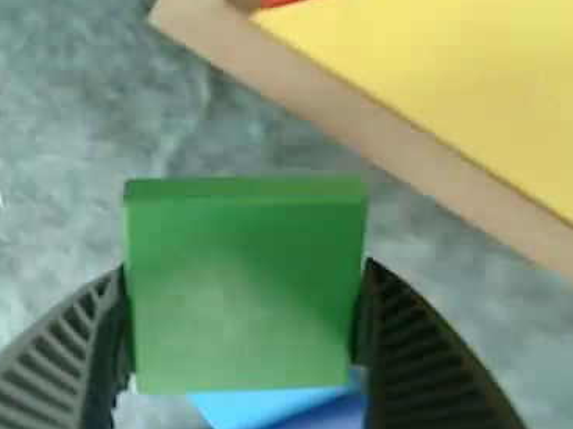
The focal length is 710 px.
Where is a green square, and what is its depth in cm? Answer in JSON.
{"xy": [241, 265], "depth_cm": 11.4}
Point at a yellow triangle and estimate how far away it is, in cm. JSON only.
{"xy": [522, 50], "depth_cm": 11.9}
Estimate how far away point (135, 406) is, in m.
0.180
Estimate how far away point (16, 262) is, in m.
0.159
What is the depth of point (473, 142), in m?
0.129
